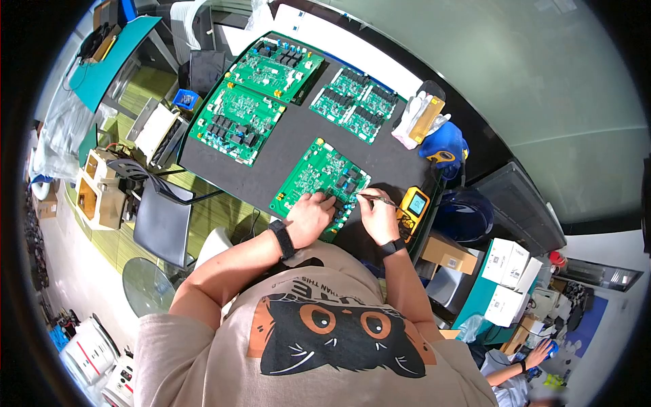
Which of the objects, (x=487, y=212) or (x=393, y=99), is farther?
(x=487, y=212)

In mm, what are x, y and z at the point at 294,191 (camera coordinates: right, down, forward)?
(-107, -35, 475)

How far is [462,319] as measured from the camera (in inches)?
30.26

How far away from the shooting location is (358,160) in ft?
1.696

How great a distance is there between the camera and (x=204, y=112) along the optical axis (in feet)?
1.326

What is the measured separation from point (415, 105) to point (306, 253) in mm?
465

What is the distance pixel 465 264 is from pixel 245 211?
4.090 ft

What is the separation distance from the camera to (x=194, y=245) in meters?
1.118

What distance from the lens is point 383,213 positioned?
0.405 m

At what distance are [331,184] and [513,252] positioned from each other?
0.847 m

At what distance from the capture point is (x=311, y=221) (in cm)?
37.9

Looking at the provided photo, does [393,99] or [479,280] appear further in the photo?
[479,280]

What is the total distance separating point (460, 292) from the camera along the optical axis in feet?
3.132

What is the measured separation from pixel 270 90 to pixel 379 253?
1.456ft

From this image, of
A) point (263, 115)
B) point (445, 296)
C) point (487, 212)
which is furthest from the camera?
point (445, 296)

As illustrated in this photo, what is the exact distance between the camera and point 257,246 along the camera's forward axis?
32.5 centimetres

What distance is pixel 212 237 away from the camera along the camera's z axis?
0.814 metres

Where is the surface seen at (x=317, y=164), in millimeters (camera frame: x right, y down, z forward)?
(-54, -99, 487)

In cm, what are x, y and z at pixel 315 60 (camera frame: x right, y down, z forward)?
(-6.5, -37.4, 43.8)

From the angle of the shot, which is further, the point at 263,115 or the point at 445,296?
the point at 445,296

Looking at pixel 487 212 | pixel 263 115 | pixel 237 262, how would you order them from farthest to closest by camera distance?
pixel 487 212 > pixel 263 115 > pixel 237 262

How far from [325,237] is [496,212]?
1.018 m

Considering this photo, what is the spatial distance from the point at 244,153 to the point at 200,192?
0.960 meters
